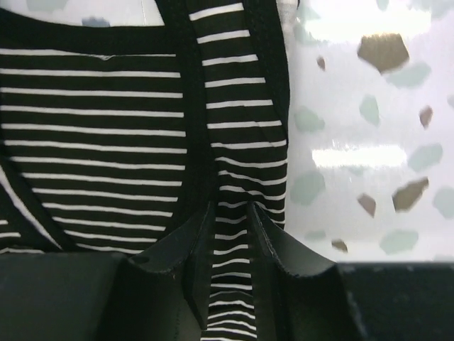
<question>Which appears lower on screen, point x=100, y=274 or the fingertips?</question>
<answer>Point x=100, y=274 is lower in the photo.</answer>
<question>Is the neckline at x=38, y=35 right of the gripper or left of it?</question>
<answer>Left, that's it.</answer>
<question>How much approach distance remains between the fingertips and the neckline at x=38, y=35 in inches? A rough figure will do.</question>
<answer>Approximately 2 inches.</answer>
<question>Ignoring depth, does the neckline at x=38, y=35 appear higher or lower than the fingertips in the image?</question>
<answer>In the image, the neckline at x=38, y=35 appears higher than the fingertips.</answer>
